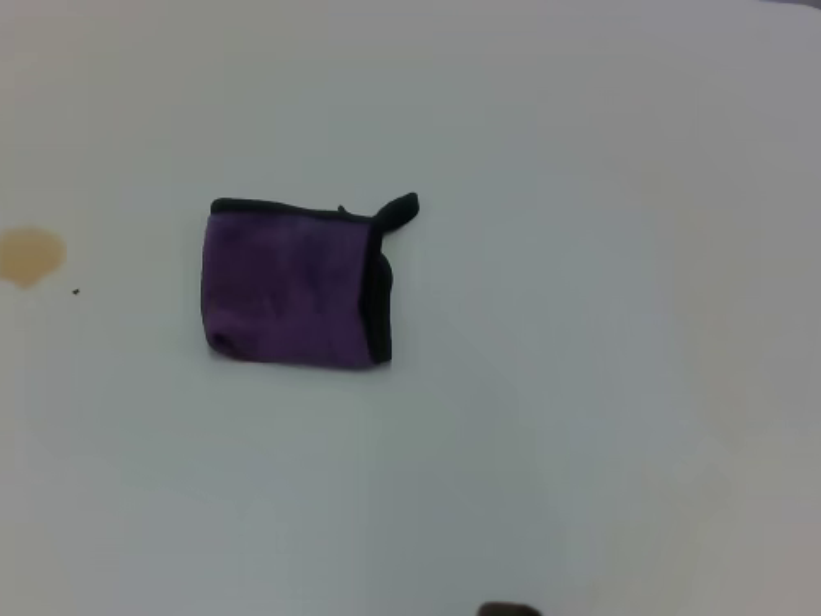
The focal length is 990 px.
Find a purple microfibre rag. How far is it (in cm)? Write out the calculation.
Location: (297, 281)
Opposite edges: (202, 269), (390, 281)
Size in pixels = √((390 − 202)² + (281 − 269)²) = 188 px
Real size ≈ 10.9 cm
Distance = focal length × real size / size in pixels = 990 × 10.9 / 188 = 57.4 cm
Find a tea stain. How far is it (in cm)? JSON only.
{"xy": [28, 252], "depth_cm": 60.5}
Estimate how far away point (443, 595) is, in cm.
50.1
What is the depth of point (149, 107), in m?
0.670
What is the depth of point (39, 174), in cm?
63.8
